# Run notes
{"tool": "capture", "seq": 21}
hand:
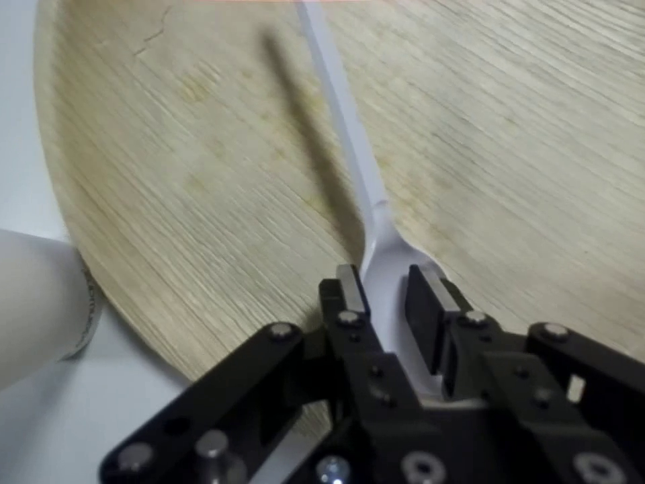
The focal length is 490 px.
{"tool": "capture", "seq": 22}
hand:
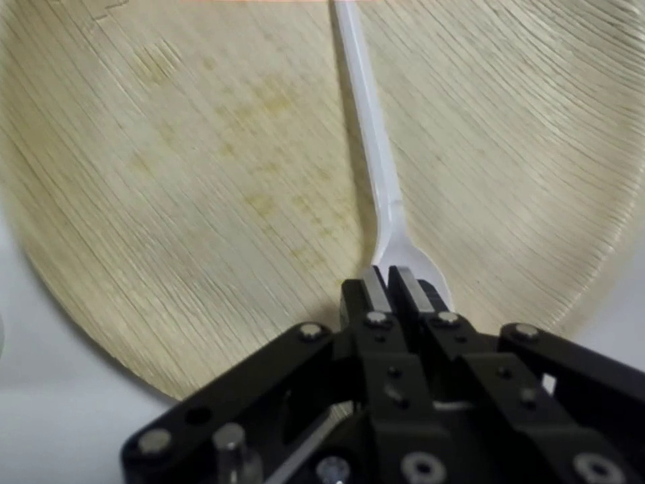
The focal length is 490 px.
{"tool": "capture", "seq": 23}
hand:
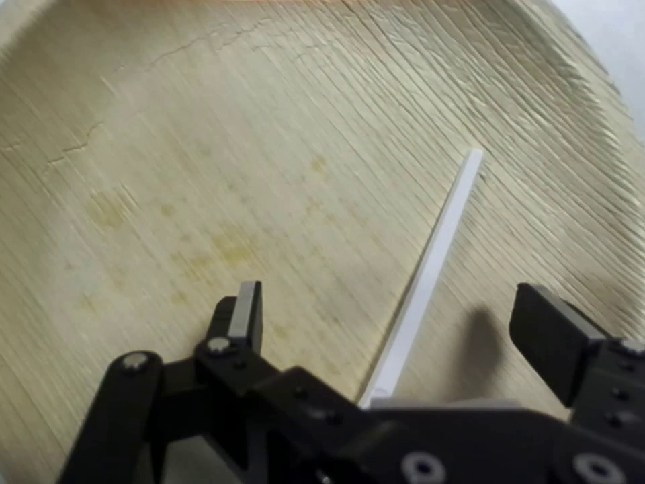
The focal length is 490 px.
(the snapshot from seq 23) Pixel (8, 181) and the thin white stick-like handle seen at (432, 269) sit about 15 centimetres from each other.
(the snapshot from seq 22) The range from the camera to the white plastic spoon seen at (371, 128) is 20 centimetres.
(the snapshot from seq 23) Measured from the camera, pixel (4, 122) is 16 centimetres away.
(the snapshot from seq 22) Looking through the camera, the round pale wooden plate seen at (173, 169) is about 20 centimetres away.
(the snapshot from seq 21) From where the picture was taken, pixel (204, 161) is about 19 centimetres away.
